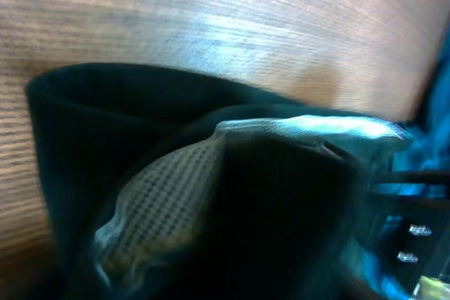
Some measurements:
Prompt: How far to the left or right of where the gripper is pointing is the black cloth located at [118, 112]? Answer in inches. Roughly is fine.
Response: left: 1

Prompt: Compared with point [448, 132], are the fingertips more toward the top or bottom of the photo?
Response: bottom

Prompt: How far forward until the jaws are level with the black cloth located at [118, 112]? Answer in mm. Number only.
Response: 17

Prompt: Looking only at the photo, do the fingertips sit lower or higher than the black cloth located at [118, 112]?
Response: lower

